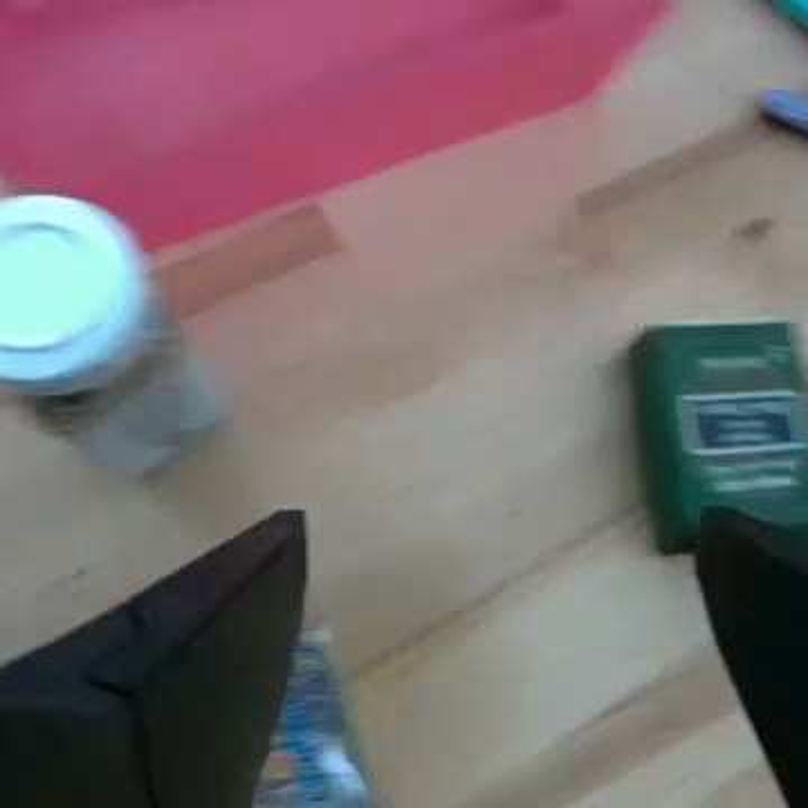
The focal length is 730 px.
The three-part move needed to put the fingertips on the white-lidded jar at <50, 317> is 0.094 m to the left, 0.021 m up and 0.056 m forward.
